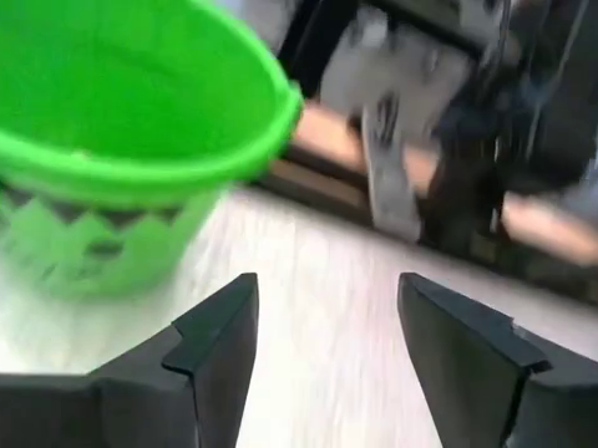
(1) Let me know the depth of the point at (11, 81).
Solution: 220 mm.
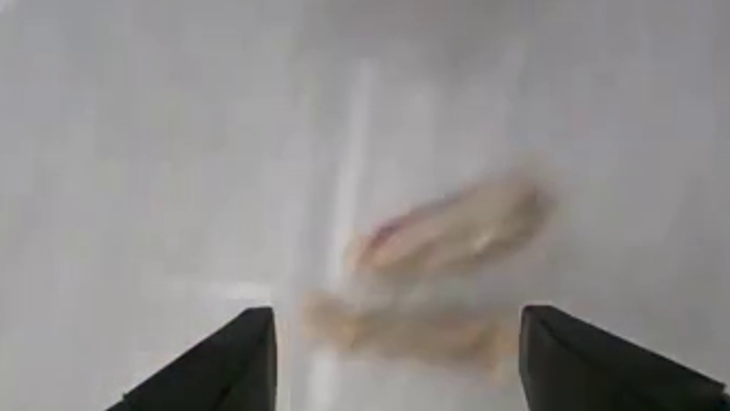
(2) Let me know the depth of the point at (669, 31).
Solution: 266 mm.
